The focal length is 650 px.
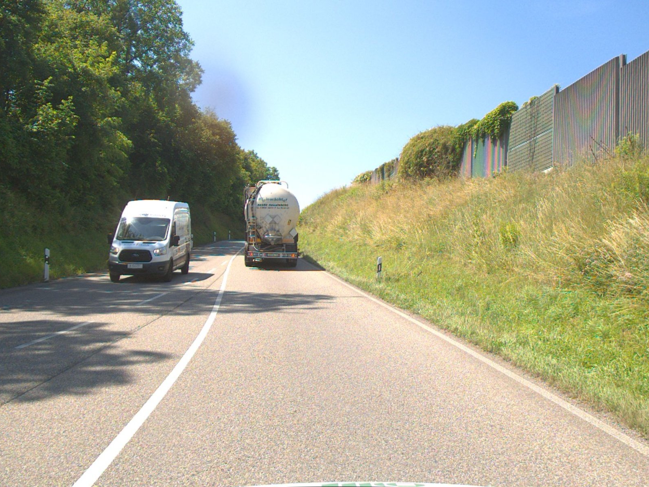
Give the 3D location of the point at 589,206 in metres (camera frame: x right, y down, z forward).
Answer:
(6.59, -0.88, 16.13)

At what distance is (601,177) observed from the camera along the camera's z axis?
1713 centimetres

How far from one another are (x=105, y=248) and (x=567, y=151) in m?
21.1

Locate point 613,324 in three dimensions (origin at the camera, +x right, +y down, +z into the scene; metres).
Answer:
(4.28, 1.14, 9.60)

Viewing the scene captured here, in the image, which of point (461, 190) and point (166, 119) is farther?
point (166, 119)

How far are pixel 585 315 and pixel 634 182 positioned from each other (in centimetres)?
528

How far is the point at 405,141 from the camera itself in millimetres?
46868

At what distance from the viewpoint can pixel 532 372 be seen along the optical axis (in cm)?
762

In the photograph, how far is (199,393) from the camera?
682 centimetres

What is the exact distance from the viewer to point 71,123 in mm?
28310

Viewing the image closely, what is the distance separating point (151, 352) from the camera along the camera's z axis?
29.9ft

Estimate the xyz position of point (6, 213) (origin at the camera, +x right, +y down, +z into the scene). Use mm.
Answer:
(-11518, -1039, 24000)

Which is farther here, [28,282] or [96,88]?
[96,88]

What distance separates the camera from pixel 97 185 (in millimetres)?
34526

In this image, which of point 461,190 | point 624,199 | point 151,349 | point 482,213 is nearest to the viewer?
point 151,349

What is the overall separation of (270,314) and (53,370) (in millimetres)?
5866

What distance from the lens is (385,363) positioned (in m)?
8.20

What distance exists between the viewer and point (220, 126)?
234ft

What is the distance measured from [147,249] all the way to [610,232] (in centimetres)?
1520

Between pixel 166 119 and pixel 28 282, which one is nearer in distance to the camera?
pixel 28 282

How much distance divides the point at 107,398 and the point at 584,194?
13.1 m

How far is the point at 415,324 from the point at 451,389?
5.09 meters

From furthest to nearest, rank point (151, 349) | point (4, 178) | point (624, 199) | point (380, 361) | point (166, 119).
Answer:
point (166, 119), point (4, 178), point (624, 199), point (151, 349), point (380, 361)
